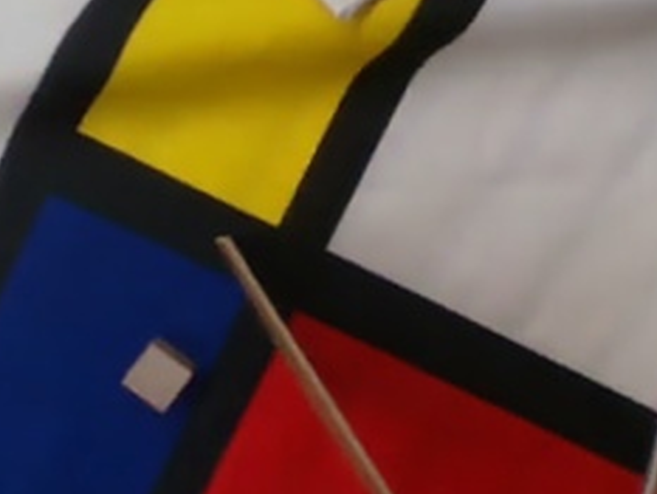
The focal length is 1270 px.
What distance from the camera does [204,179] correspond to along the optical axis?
0.496 metres

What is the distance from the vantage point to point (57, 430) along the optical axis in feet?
1.658

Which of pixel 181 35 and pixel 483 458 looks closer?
pixel 181 35

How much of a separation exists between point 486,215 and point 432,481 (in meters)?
0.110

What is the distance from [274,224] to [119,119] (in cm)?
7.0

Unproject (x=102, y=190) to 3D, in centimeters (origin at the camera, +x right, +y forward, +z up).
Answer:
(-8.6, 49.5, 2.1)

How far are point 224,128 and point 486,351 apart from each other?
0.444ft

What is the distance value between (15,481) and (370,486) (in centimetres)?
14.0

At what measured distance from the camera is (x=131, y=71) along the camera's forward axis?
0.484 m

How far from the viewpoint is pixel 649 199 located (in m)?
0.503

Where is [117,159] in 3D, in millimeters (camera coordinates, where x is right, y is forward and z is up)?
(-80, 494, 33)

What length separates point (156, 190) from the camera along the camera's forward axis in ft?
1.629

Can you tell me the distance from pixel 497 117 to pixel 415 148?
1.34 inches

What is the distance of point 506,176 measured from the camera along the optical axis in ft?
1.640

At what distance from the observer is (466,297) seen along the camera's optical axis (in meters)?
0.505

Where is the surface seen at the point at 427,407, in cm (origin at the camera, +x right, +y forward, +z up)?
(4.0, 51.0, -6.5)

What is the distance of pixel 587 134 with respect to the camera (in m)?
0.499

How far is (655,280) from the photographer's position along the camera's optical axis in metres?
0.507

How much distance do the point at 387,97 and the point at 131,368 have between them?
0.143 meters
